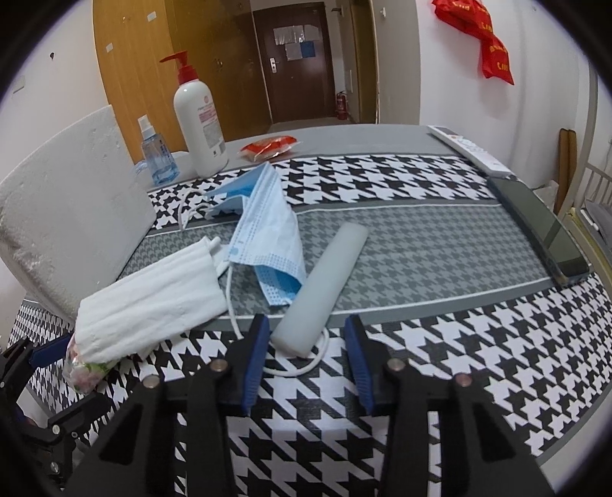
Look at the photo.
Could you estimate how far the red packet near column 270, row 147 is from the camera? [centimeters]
29.3 cm.
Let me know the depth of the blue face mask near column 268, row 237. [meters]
0.155 m.
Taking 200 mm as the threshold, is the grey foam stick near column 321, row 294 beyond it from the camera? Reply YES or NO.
NO.
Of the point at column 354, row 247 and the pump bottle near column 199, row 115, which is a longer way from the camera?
The pump bottle near column 199, row 115.
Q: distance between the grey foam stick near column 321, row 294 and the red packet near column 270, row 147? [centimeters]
24.2 cm.
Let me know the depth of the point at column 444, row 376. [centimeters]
10.0 cm.
